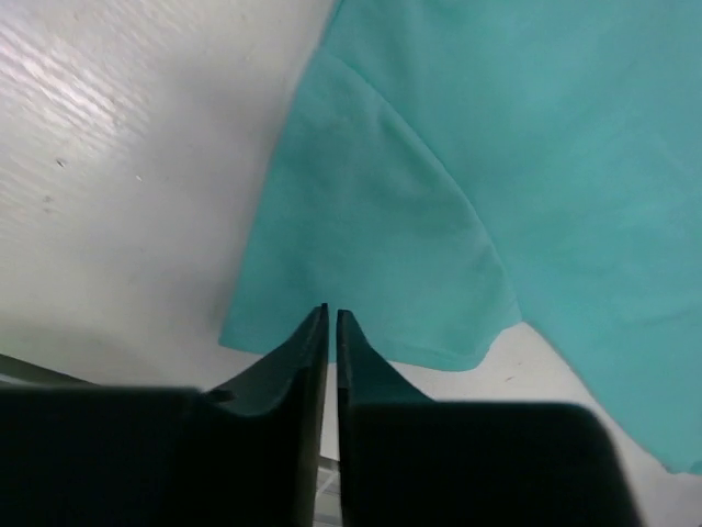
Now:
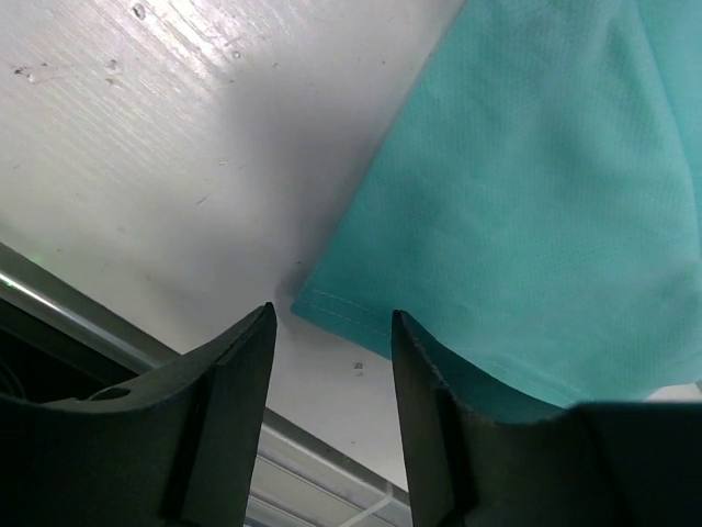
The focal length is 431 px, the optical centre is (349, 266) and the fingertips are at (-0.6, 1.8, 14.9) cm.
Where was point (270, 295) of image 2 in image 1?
[196, 335]
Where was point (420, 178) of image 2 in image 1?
[288, 228]
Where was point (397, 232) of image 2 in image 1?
[282, 269]
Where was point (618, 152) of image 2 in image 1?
[413, 185]
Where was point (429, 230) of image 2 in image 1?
[305, 262]
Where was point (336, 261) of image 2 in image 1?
[242, 300]
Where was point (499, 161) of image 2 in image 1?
[338, 208]
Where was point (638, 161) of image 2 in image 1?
[428, 189]
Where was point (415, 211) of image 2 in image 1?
[291, 251]
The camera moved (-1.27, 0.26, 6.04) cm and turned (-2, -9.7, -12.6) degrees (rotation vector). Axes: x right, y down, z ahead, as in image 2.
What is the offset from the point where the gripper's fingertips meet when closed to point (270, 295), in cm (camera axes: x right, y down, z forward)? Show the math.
Same point in image 1: (196, 335)
Lens distortion: small
With the camera's turn undone = (196, 335) rotated by (2, 9.7, 12.6) degrees = (265, 291)
Parallax in x = 265 - 270 = -5 px, too small to triangulate
Depth by eye ~ 15.7 cm
Right of the camera = (x - centre x) * depth / focal length = (270 - 349) * 15.7 / 431 = -2.9 cm
Down from the camera = (y - centre y) * depth / focal length = (295 - 266) * 15.7 / 431 = 1.1 cm
From the fingertips = (right, down, depth) - fingertips = (-2.9, 1.1, 15.7) - (-0.6, 1.8, 14.9) = (-2.3, -0.7, 0.8) cm
Between the fingers? maybe
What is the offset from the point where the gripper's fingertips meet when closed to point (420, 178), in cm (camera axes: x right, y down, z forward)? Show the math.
Same point in image 1: (288, 228)
Lens distortion: small
With the camera's turn undone = (288, 228) rotated by (2, 9.7, 12.6) degrees = (372, 209)
Parallax in x = 372 - 420 = -48 px
Pixels from centre = 372 - 349 = 23 px
Depth = (focal length * move right - pixels from centre * move ahead) / parallax = (431 * (-1.27) - 23 * 6.04) / (-48) = (-547.37 - 138.92) / (-48) = -686.29 / (-48) = 14.3 cm
Right of the camera = (x - centre x) * depth / focal length = (420 - 349) * 14.3 / 431 = 2.4 cm
Down from the camera = (y - centre y) * depth / focal length = (178 - 266) * 14.3 / 431 = -2.9 cm
From the fingertips = (right, down, depth) - fingertips = (2.4, -2.9, 14.3) - (-0.6, 1.8, 14.9) = (3.0, -4.7, -0.6) cm
Between the fingers? no
